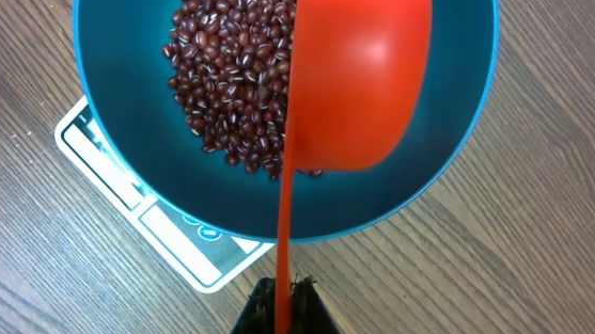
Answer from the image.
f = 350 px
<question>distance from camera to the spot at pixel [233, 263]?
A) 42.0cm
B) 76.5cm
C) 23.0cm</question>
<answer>C</answer>
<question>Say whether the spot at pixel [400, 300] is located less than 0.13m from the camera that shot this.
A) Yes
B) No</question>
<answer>B</answer>
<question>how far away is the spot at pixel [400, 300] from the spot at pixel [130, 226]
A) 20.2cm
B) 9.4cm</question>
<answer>A</answer>
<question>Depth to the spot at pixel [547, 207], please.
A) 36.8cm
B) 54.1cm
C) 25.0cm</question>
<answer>C</answer>
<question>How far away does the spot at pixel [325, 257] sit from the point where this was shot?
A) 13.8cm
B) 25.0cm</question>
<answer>B</answer>
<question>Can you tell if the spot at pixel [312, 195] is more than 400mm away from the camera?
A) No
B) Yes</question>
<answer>A</answer>
